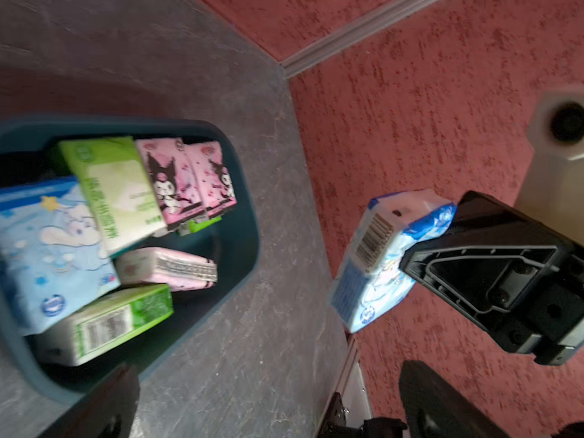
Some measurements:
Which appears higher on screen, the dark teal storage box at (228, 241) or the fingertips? The dark teal storage box at (228, 241) is higher in the image.
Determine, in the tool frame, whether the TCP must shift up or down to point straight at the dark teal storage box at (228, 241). It's down in the gripper's frame.
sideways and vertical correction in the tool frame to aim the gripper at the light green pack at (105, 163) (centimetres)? Move the gripper 11.5 cm left and 3.4 cm up.
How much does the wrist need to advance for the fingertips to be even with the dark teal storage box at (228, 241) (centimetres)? 24.3 cm along the approach axis.
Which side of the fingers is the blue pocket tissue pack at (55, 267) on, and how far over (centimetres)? Approximately 11.8 cm left.
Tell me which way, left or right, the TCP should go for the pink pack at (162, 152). Left, no doubt.
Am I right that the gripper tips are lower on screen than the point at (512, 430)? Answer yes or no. No.
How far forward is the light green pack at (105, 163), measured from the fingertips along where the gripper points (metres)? Close to 0.127 m.
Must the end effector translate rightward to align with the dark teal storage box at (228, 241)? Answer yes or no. no
